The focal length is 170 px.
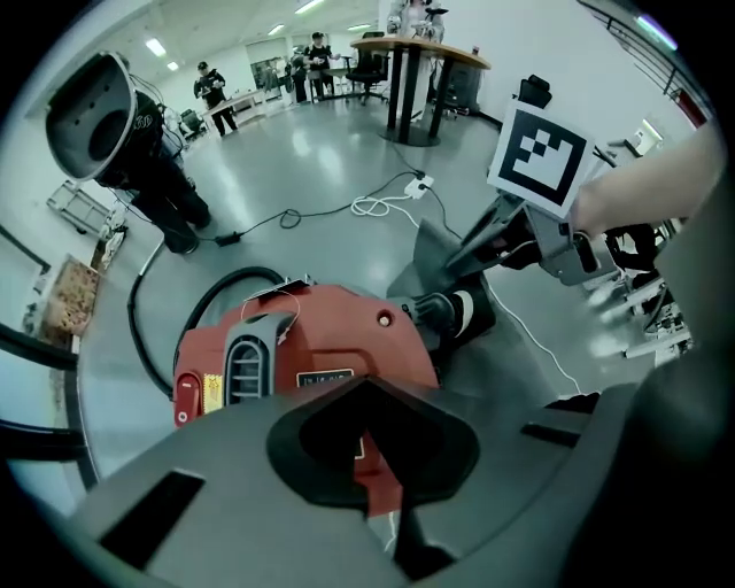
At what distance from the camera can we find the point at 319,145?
107.2cm

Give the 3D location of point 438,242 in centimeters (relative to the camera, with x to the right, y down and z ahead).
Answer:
(9.2, -6.4, 21.0)

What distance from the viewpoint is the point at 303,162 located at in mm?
955

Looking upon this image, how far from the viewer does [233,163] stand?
1.024 metres

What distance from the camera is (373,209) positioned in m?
0.759

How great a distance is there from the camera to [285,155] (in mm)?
1011

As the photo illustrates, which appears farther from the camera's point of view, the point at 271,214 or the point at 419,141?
the point at 419,141

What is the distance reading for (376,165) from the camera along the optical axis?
0.934 m

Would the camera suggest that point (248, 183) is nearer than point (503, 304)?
No

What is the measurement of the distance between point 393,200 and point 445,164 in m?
0.650

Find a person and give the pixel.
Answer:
(160,185)

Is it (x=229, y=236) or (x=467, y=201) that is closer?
(x=229, y=236)

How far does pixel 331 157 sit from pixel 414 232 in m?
0.814

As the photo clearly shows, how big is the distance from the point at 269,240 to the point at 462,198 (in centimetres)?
102.0

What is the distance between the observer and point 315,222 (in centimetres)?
72.3

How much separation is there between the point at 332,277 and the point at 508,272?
0.755m

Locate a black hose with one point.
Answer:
(137,332)

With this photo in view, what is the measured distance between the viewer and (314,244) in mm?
674

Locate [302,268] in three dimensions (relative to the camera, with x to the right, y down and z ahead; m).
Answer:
(-0.237, -0.093, 0.629)
